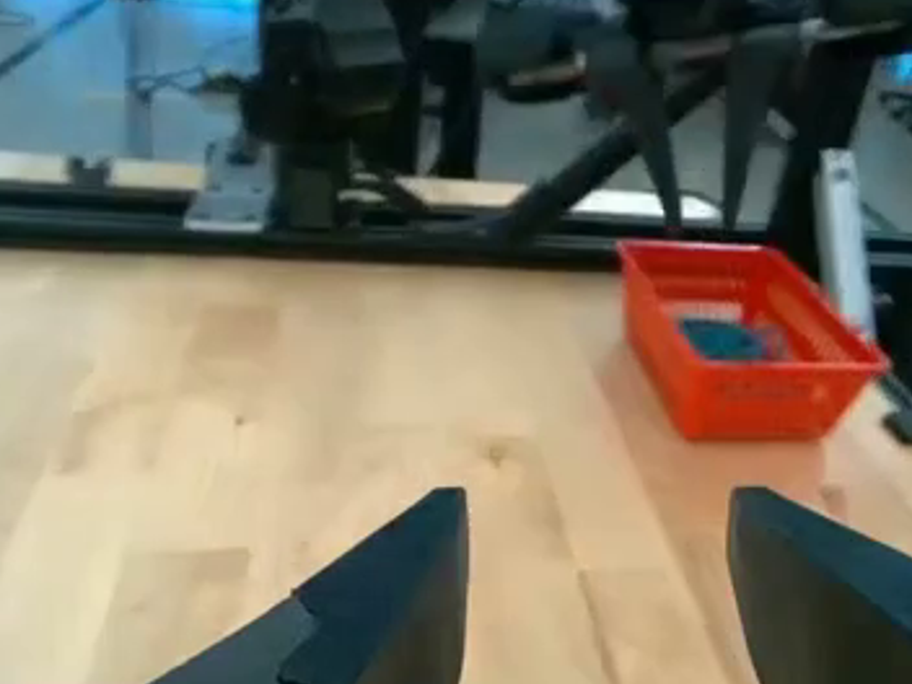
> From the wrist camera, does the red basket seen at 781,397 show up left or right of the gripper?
right
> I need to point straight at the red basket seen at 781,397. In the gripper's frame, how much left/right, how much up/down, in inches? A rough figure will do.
right by 5, down by 4
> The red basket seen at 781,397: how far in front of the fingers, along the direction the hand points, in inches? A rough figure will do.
12
